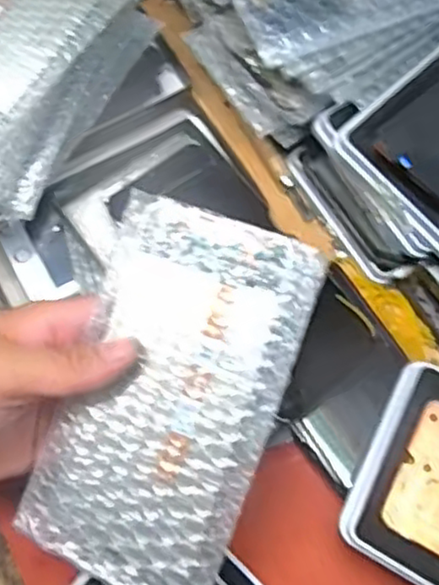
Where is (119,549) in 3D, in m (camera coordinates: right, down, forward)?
(-0.047, 0.114, 0.312)

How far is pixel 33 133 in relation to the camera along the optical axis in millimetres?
366

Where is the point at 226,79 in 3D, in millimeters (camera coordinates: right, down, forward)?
(4, -141, 435)

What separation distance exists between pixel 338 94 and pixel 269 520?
0.240m

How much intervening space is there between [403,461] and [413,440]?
0.039 feet

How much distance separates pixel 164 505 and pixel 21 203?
17.8 centimetres

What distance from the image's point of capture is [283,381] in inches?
12.06

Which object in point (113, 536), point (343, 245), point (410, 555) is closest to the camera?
point (113, 536)

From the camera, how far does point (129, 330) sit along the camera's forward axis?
1.026 feet

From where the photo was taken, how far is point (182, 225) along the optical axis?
12.19 inches

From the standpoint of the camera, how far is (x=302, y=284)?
0.303 metres

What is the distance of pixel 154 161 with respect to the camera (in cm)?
41.7

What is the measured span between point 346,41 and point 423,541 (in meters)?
0.260

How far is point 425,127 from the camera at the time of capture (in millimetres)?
409

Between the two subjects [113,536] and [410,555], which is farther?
[410,555]

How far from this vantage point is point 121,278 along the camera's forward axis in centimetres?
31.4

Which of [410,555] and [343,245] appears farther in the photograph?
[343,245]

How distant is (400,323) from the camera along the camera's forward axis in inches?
17.12

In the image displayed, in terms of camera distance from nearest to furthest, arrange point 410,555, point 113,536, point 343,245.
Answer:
point 113,536 → point 410,555 → point 343,245

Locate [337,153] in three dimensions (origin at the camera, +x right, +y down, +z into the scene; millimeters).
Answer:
(66, -82, 399)

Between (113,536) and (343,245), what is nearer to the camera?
(113,536)

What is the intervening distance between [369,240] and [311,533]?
0.575 feet
